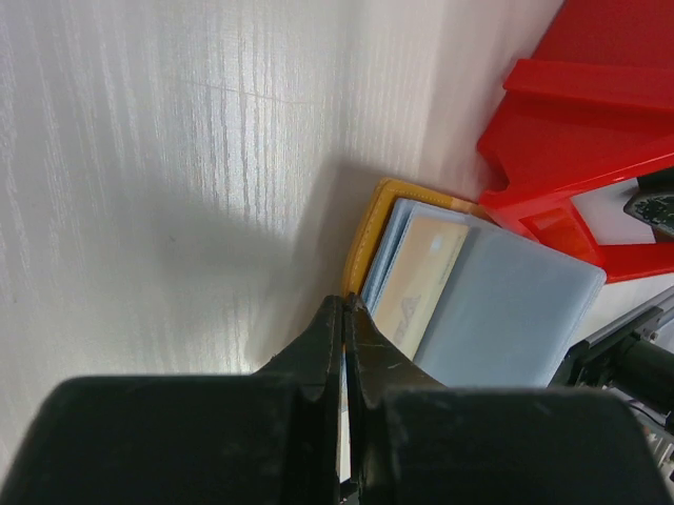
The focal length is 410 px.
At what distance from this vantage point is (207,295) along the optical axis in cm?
13.6

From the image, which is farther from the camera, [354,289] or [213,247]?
[354,289]

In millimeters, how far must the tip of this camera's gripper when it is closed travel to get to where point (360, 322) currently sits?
36

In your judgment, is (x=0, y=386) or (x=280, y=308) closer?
(x=0, y=386)

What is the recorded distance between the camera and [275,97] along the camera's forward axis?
0.401 ft

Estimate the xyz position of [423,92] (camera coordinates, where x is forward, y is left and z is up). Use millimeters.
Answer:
(155, -31, 61)

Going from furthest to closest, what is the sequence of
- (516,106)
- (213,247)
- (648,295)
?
1. (648,295)
2. (516,106)
3. (213,247)

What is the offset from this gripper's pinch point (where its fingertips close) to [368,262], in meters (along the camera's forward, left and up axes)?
(0.005, -0.009, 0.016)

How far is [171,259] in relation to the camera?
0.123 meters

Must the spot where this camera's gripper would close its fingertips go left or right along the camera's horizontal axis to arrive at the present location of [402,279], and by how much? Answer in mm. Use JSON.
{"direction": "right", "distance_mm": 24}

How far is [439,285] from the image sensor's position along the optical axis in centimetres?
19.4

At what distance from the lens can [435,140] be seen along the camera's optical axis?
0.169 m

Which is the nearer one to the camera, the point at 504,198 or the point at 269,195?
the point at 269,195

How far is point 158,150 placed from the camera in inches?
4.31

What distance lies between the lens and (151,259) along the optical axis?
0.120 m

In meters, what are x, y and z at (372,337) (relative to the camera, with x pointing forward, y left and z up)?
(0.102, -0.007, -0.021)

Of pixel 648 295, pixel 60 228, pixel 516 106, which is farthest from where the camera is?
pixel 648 295

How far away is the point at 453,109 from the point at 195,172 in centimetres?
10.7

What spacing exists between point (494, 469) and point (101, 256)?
0.114 metres

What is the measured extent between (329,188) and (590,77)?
10.7cm

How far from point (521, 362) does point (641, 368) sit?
330mm

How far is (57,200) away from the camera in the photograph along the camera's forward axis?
0.329 ft

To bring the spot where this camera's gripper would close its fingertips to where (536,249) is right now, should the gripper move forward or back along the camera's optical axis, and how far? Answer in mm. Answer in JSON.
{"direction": "forward", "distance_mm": 37}

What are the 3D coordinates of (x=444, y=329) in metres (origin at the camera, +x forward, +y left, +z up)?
(0.202, -0.050, -0.038)

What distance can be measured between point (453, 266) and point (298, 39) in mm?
122

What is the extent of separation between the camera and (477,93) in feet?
0.564
